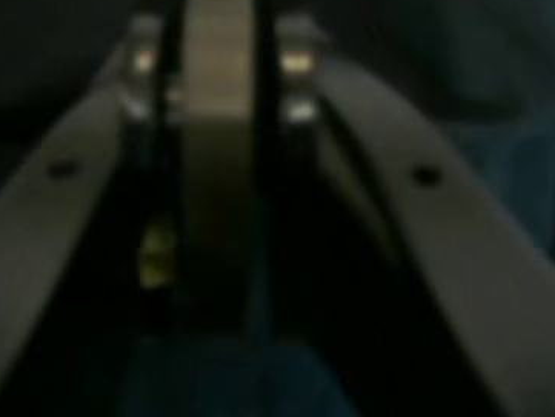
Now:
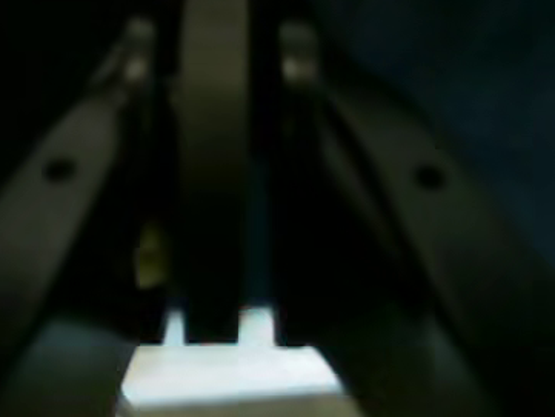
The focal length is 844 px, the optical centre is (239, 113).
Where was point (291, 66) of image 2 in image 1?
on the gripper
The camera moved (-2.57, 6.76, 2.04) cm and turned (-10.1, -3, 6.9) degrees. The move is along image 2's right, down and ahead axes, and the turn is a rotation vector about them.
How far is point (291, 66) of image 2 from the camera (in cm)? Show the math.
In image 1: it moves with the camera, so can't triangulate
Depth by eye ≈ 10.1 cm
